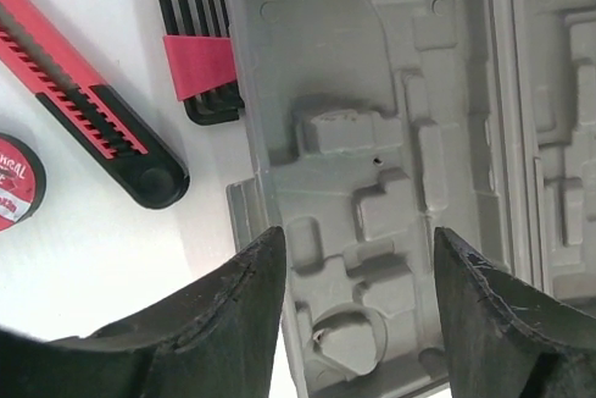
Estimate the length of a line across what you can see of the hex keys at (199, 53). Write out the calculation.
Real span ≈ 5.5 cm
Opposite edges: (190, 1), (213, 123)
Span in pixels = √((213 - 190)² + (123 - 1)²) = 124 px
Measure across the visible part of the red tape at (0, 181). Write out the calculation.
Real span ≈ 3.8 cm
Opposite edges: (8, 136), (8, 227)
Span in pixels = 227 - 136 = 91 px
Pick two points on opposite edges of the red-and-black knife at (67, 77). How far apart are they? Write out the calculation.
Real span ≈ 2.4 cm
Opposite edges: (41, 103), (85, 61)
Span in pixels = √((85 - 41)² + (103 - 61)²) = 61 px
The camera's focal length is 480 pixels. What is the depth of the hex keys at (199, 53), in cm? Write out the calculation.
Distance = focal length × real span / span in pixels = 480 × 5.5 / 124 = 21.3 cm
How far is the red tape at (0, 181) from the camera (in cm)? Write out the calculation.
Distance = focal length × real span / span in pixels = 480 × 3.8 / 91 = 20.0 cm
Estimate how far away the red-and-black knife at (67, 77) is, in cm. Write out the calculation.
Distance = focal length × real span / span in pixels = 480 × 2.4 / 61 = 18.9 cm
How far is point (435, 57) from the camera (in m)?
0.23
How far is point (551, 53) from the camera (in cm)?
23.3
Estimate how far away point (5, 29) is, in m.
0.19
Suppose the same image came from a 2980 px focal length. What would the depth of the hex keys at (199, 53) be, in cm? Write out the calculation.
Distance = focal length × real span / span in pixels = 2980 × 5.5 / 124 = 132.2 cm
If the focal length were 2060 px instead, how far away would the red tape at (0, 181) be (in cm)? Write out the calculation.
Distance = focal length × real span / span in pixels = 2060 × 3.8 / 91 = 86.0 cm
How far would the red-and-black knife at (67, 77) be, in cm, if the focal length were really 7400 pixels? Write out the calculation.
Distance = focal length × real span / span in pixels = 7400 × 2.4 / 61 = 291.1 cm
